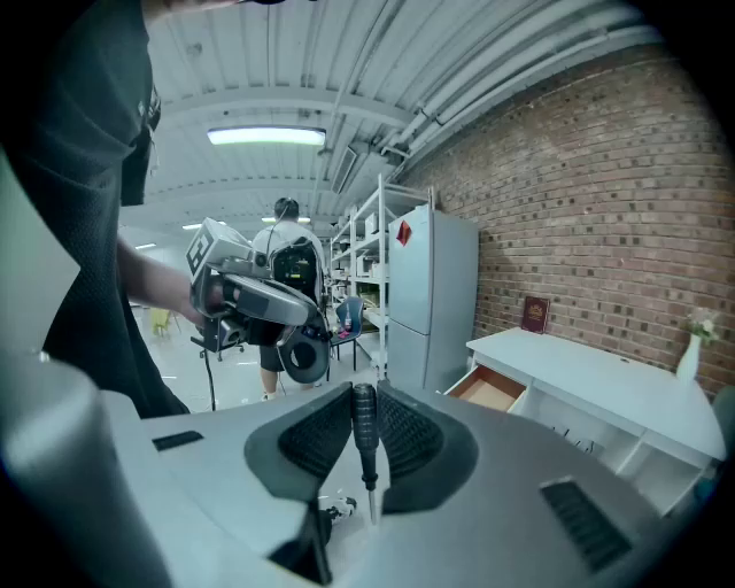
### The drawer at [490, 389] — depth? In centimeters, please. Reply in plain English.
The drawer at [490, 389] is at a depth of 71 centimetres.

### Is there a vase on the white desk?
Yes, a white vase with flowers stands on the desk.

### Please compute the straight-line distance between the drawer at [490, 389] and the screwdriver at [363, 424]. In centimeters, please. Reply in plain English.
The distance from the drawer at [490, 389] to the screwdriver at [363, 424] is 98 centimetres.

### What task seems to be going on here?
The gripper is holding a screwdriver, perhaps to put it into the open drawer or after taking it out.

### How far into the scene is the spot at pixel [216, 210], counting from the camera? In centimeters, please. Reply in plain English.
The distance from the camera to the spot at pixel [216, 210] is 318 centimetres.

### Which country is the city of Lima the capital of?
Lima is the capital of Peru.

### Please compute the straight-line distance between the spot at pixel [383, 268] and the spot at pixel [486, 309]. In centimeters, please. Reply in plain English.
A string stretched from the spot at pixel [383, 268] to the spot at pixel [486, 309] would measure 93 centimetres.

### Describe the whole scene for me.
This is a wide fisheye view of a bright indoor room with a white ribbed ceiling and a brick wall on the right. A white desk, a pale fridge and tall white shelves stand along that side. On the left a person in dark clothing stands close by holding a device, and another person is further back, facing away.

